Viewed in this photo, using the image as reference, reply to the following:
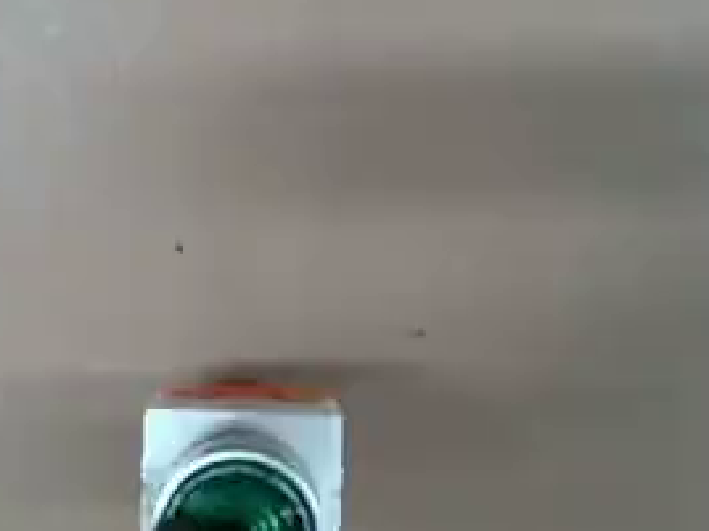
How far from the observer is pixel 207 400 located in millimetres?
208

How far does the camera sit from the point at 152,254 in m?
0.224

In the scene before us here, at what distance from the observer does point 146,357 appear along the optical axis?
0.228 metres

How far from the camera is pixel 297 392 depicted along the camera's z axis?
0.734 ft

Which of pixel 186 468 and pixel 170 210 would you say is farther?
pixel 170 210

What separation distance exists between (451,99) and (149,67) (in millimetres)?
65

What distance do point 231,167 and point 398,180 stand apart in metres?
0.036

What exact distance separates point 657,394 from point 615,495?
0.99 inches

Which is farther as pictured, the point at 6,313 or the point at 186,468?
the point at 6,313

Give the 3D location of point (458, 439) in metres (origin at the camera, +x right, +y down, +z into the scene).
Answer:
(0.023, 0.040, 0.237)

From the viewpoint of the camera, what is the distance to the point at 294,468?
0.624 feet

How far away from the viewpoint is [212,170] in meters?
0.222

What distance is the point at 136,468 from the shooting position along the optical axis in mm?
232

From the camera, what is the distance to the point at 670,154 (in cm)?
23.0

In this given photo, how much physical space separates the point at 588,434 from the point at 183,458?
0.319ft

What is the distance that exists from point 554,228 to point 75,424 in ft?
0.379

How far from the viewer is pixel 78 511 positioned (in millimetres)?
232

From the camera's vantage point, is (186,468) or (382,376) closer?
(186,468)

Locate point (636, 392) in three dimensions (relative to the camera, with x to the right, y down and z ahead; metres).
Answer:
(0.063, 0.029, 0.239)

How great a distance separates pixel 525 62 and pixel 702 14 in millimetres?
39

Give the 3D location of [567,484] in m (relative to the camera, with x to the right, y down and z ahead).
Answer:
(0.048, 0.050, 0.241)
